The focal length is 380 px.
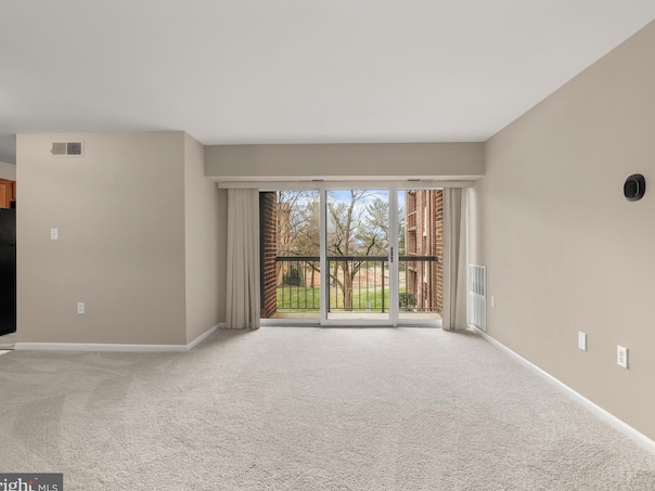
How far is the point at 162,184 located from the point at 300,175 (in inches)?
61.5

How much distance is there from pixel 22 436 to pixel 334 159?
3.66 metres

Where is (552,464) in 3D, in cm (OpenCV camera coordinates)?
(116, 113, 196)

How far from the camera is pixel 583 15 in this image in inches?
76.7

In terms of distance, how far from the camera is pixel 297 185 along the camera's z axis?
4917 mm

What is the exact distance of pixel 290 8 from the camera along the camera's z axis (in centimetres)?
188

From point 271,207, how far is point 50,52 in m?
3.18

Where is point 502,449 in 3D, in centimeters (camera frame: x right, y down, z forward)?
(97, 112, 210)

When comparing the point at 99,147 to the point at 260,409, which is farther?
the point at 99,147

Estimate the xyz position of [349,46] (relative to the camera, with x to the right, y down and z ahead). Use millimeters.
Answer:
(133, -1198, 2239)

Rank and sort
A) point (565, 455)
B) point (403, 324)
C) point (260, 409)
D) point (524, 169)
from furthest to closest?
point (403, 324)
point (524, 169)
point (260, 409)
point (565, 455)

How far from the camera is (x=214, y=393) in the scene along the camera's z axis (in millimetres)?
2856

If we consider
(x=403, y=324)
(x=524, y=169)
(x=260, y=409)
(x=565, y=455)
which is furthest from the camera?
(x=403, y=324)

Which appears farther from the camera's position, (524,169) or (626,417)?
(524,169)

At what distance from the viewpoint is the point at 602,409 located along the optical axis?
2455 mm

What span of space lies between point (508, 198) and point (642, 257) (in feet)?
5.94

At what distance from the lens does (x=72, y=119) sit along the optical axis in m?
3.58

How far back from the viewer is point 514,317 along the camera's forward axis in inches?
146

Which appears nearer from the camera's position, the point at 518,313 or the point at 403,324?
the point at 518,313

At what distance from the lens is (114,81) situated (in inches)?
108

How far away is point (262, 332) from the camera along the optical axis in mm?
4811

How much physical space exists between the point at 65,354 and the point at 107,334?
42 centimetres

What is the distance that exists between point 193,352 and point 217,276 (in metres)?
1.29
